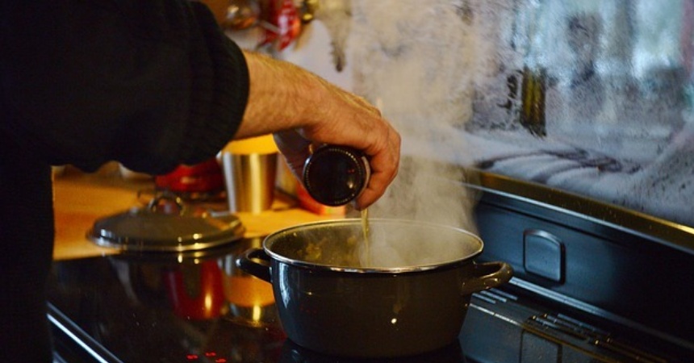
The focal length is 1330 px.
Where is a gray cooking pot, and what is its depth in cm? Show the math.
Pixel: (372, 284)
Opposite edges: (236, 262), (505, 281)
Apparent size = √((505 - 236)² + (281 - 262)²) = 270 px
True size ≈ 29.7 cm
Depth = focal length · true size / apparent size = 1330 · 29.7 / 270 = 146.3 cm
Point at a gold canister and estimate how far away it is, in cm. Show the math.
Pixel: (250, 173)
Opposite edges: (248, 211), (252, 138)
Apparent size = √((252 - 248)² + (211 - 138)²) = 73 px
True size ≈ 11.8 cm
Depth = focal length · true size / apparent size = 1330 · 11.8 / 73 = 215.0 cm
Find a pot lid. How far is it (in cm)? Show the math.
Pixel: (166, 228)
Opposite edges: (87, 233), (242, 227)
Apparent size = √((242 - 87)² + (233 - 227)²) = 155 px
True size ≈ 22.9 cm
Depth = focal length · true size / apparent size = 1330 · 22.9 / 155 = 196.5 cm
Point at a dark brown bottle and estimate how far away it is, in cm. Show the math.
Pixel: (336, 174)
Opposite edges: (303, 182), (369, 167)
Apparent size = √((369 - 303)² + (182 - 167)²) = 68 px
True size ≈ 7.3 cm
Depth = focal length · true size / apparent size = 1330 · 7.3 / 68 = 142.8 cm
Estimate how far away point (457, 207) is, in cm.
175.0
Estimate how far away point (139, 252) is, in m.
1.918
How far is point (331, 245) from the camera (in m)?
1.598
